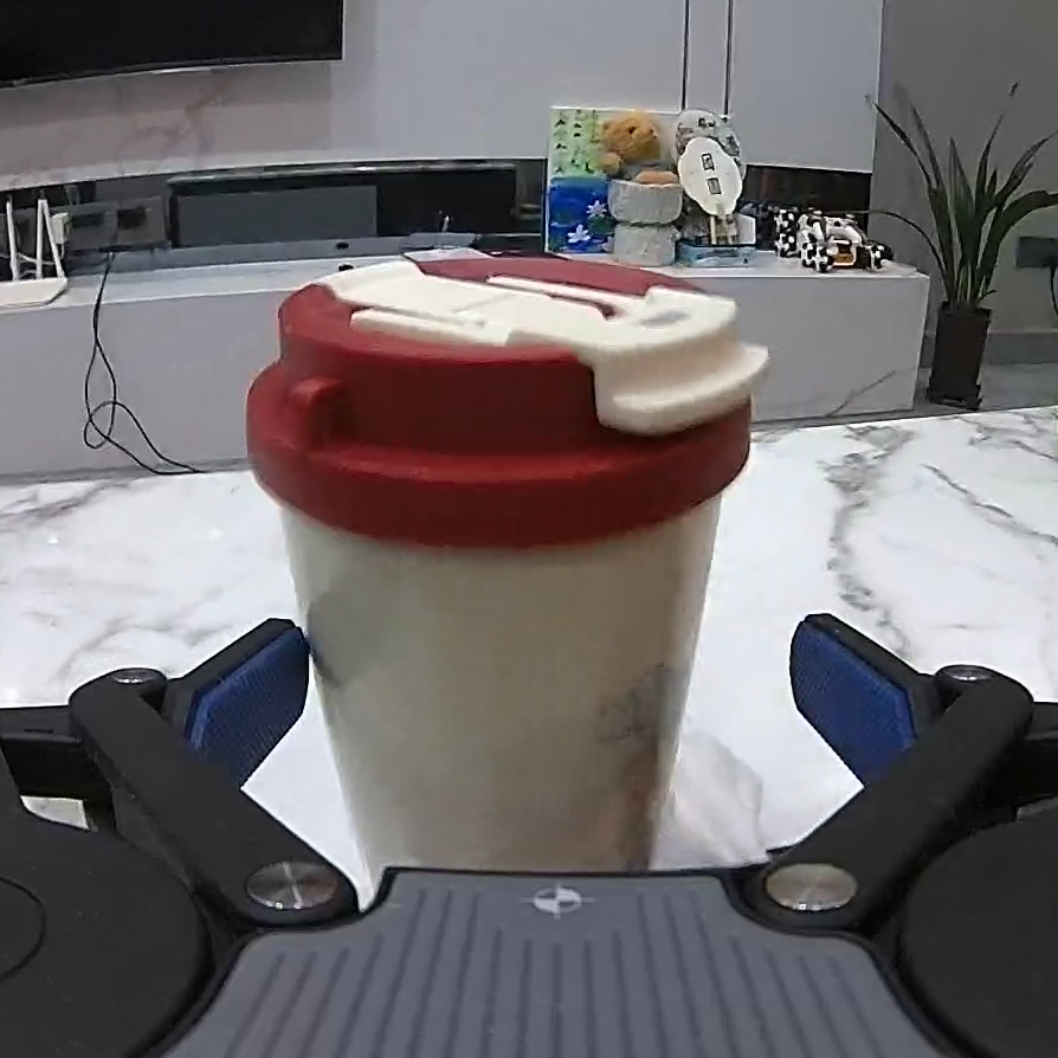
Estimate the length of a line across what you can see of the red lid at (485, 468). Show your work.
Real size ≈ 2.4 cm
Opposite edges: (465, 546), (518, 346)
Size in pixels = √((518 - 465)² + (546 - 346)²) = 207 px
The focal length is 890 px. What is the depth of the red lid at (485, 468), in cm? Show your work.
Depth = focal length × real size / size in pixels = 890 × 2.4 / 207 = 10.3 cm
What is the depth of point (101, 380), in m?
1.392
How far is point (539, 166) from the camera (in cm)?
174.5
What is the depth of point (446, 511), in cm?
10.3
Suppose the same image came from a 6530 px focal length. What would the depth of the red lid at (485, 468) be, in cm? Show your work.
Depth = focal length × real size / size in pixels = 6530 × 2.4 / 207 = 75.7 cm
